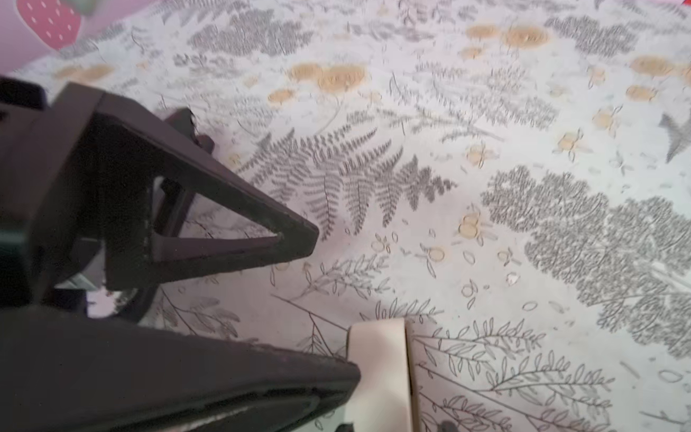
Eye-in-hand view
- Please tell me the depth of the surface at <644, 82> as seen from the camera.
[a] 0.635 m [b] 1.022 m [c] 0.394 m [d] 0.245 m
- d
- The surface at <246, 335> is it farther from camera than the surface at <402, 401>?
[a] No [b] Yes
- b
- At what distance from the camera does the surface at <326, 268> appear?
[a] 0.318 m [b] 0.202 m [c] 0.129 m
- b
- From where the camera stands, is the surface at <468, 279> or the surface at <623, 81> closer?
[a] the surface at <468, 279> [b] the surface at <623, 81>
- a
- Please report the distance between the lens and the surface at <442, 30>.
[a] 0.169 m [b] 0.354 m
- b
- Measure the surface at <246, 335> to the surface at <468, 279>, straight line.
[a] 0.117 m [b] 0.187 m
- a
